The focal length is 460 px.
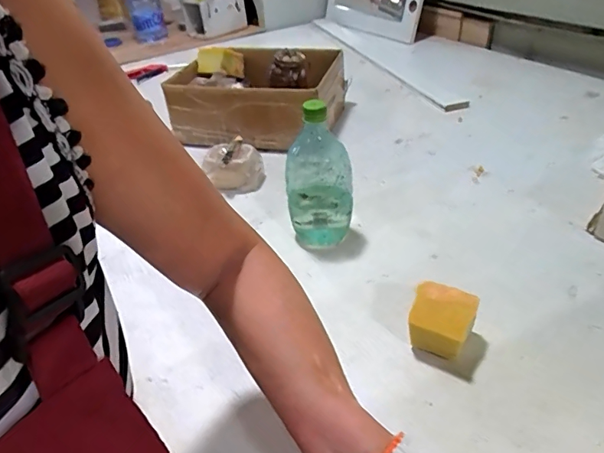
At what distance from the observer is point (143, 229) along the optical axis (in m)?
0.304

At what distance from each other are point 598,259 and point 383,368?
0.334 m

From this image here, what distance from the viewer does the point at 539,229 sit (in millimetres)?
686

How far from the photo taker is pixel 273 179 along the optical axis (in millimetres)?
918

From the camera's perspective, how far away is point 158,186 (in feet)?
0.933

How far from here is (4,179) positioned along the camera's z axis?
0.188m

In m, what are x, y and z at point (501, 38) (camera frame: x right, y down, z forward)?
(0.597, -0.562, 1.387)

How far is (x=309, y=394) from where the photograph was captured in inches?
11.96

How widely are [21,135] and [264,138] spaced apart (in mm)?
722

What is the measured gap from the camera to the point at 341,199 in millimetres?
634

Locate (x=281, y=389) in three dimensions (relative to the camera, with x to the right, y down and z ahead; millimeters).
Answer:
(-14, 110, 314)

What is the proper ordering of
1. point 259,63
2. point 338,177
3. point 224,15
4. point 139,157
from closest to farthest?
point 139,157, point 338,177, point 259,63, point 224,15

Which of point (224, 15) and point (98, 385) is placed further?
point (224, 15)

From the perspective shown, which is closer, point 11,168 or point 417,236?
point 11,168

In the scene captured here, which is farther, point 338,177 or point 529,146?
point 529,146

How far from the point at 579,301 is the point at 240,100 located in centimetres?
67.3

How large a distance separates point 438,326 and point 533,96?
75.7 centimetres

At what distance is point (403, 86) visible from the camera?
1114 millimetres

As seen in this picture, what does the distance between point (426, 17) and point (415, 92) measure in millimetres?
590

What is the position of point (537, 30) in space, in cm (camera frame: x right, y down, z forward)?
(61.5, -51.0, 121.0)

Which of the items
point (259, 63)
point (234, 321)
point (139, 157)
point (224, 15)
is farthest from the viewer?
point (224, 15)

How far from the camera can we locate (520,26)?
1.282m

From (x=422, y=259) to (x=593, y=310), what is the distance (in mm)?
207
